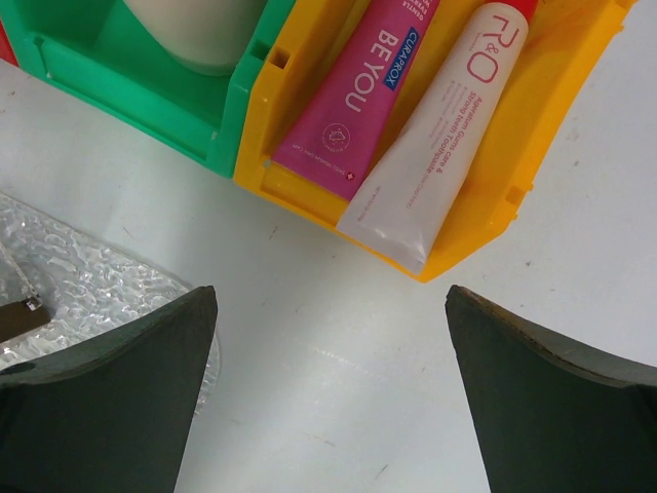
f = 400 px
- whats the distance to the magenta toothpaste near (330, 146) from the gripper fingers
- 8.0 centimeters
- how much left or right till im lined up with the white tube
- 3.1 centimeters right
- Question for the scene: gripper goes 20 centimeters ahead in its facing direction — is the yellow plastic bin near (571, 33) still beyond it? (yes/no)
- No
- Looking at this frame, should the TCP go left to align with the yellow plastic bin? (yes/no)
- No
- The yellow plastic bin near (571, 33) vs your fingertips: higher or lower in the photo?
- Higher
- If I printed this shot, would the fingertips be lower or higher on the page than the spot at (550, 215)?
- Lower
